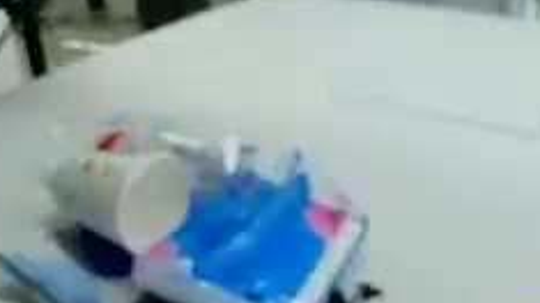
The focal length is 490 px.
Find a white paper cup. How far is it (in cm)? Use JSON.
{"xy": [127, 196], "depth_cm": 29.6}
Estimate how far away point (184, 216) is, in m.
0.343
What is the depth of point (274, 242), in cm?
27.6
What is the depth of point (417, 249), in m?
0.315
